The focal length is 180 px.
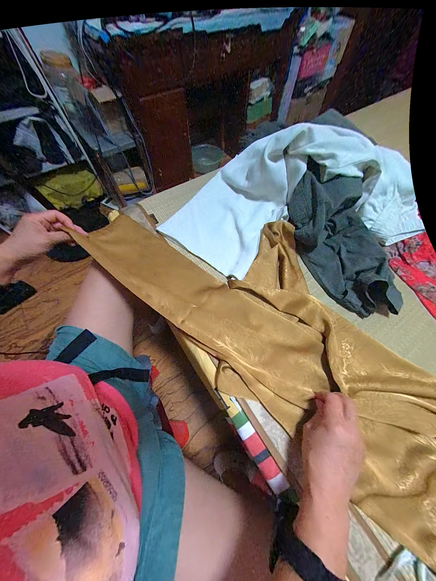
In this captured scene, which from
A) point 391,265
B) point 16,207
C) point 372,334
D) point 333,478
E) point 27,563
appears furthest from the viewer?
point 16,207

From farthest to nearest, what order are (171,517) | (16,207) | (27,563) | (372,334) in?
(16,207)
(372,334)
(171,517)
(27,563)

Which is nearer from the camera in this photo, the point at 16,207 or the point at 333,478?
the point at 333,478

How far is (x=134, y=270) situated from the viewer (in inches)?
16.16

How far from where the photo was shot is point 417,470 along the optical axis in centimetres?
28.1

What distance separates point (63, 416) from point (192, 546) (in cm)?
30.3

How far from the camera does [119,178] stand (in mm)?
1042

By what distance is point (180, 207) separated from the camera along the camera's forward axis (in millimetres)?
524

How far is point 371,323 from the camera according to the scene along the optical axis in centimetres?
39.6

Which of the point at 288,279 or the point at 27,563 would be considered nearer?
the point at 27,563

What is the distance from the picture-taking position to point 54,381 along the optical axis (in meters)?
0.235

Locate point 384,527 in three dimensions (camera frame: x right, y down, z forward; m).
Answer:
(0.242, 0.344, 0.267)

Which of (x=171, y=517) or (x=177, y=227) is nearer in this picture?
(x=171, y=517)

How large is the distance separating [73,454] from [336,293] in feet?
1.672

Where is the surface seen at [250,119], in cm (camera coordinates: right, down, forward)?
(24.2, -127.6, 136.8)

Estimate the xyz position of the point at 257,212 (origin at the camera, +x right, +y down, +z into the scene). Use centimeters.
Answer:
(10.8, -21.5, 50.7)

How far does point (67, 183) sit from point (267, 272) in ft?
4.360

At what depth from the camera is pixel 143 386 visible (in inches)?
19.61

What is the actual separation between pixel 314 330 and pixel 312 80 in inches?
79.12

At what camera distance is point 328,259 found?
45.2 centimetres

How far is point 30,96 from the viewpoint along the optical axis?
77.1 cm

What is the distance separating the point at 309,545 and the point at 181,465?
280 mm

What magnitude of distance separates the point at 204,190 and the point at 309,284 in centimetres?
40.0
